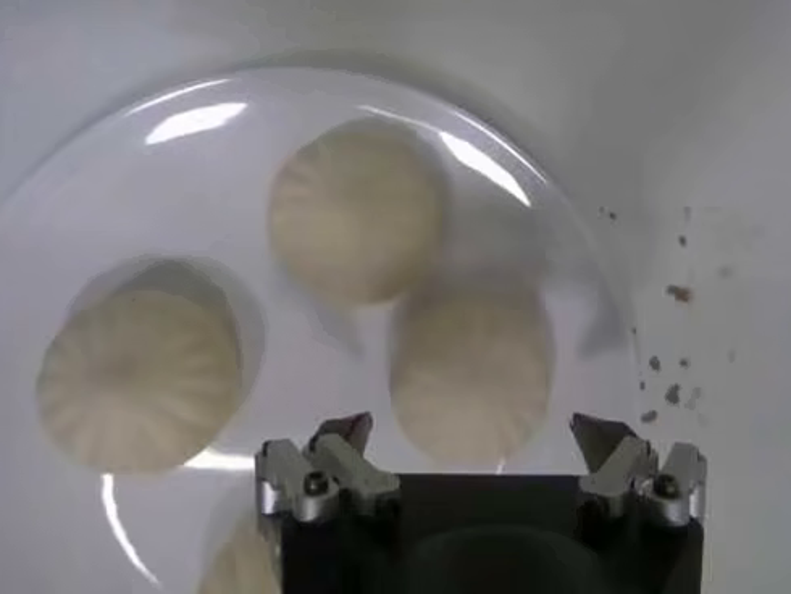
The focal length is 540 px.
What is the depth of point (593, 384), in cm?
27.8
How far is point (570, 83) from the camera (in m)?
0.295
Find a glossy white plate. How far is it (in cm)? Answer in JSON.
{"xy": [23, 228], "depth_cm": 23.2}
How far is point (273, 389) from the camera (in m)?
0.263
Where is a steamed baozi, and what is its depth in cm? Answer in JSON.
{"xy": [357, 210], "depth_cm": 23.2}
